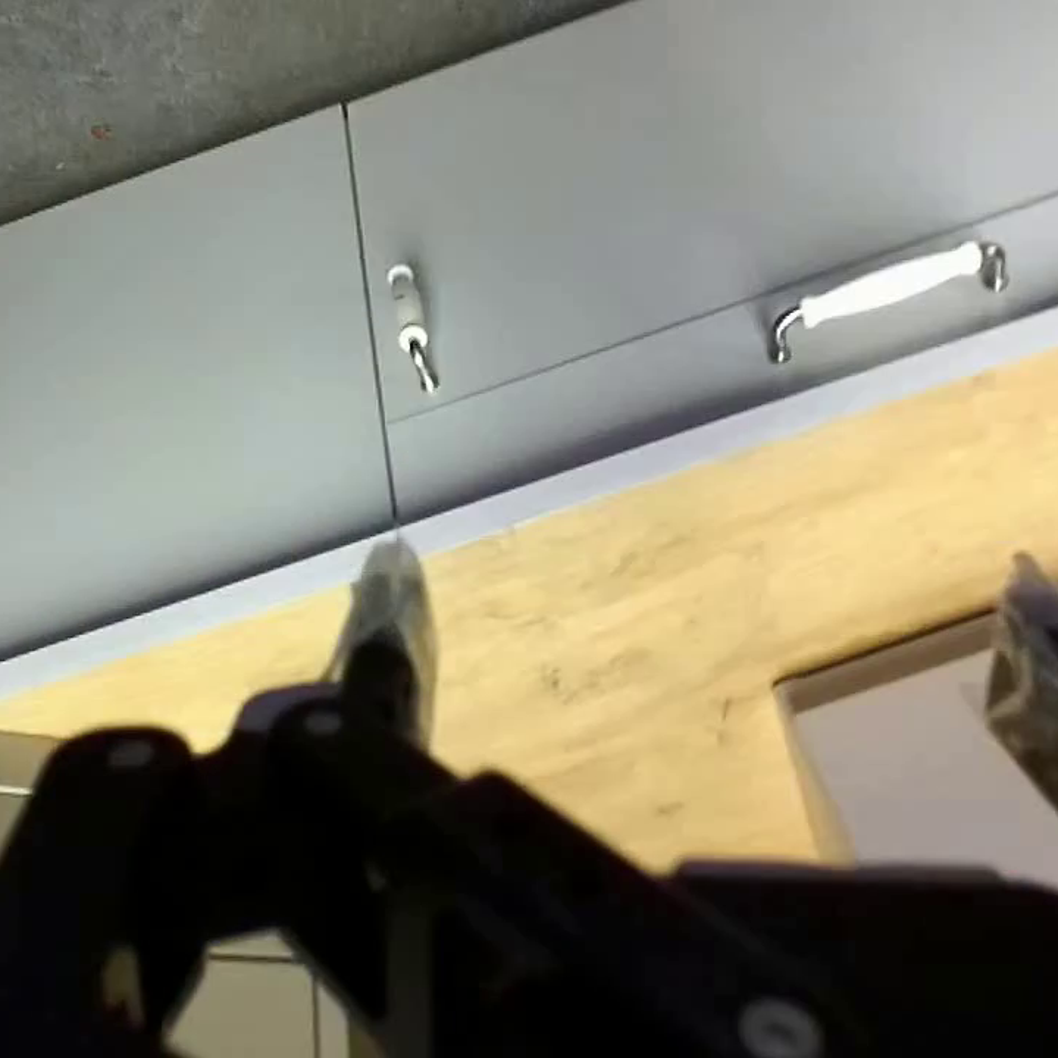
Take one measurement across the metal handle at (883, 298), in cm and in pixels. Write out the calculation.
Real size: about 13.1 cm
Edge pixels: (773, 335), (1004, 258)
Size in the image = sqrt((1004 - 773)^2 + (335 - 258)^2) = 243 px
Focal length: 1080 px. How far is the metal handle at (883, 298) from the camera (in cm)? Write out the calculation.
Distance = focal length * real size / size in the image = 1080 * 13.1 / 243 = 58.2 cm
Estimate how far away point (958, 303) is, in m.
0.61
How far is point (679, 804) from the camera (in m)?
0.78
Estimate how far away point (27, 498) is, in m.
0.77
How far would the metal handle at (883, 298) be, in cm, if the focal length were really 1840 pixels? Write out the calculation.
Distance = focal length * real size / size in the image = 1840 * 13.1 / 243 = 99.2 cm
